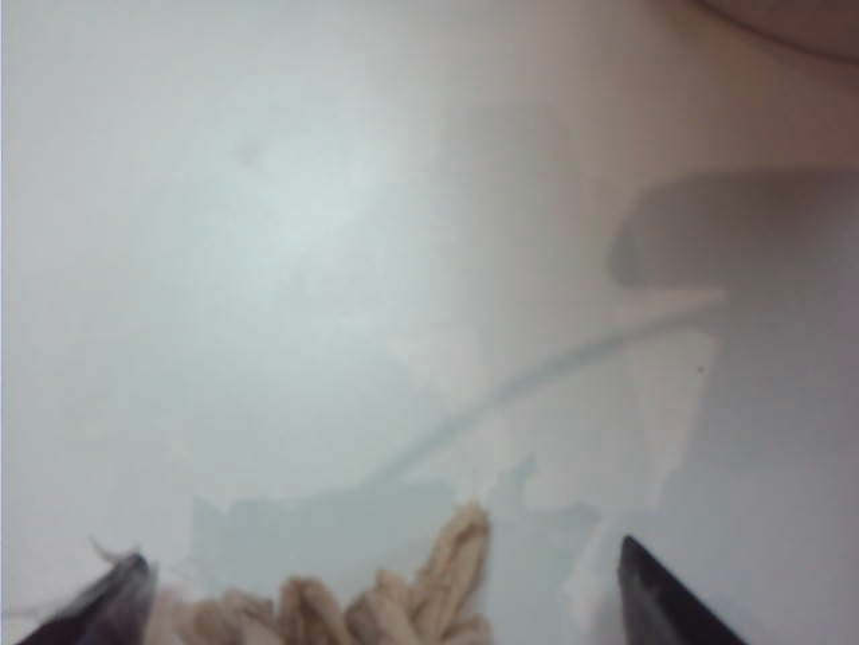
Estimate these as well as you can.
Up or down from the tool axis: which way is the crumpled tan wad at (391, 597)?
Down
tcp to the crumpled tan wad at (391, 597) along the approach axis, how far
Roughly 14 mm
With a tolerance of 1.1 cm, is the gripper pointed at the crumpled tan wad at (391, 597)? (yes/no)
No
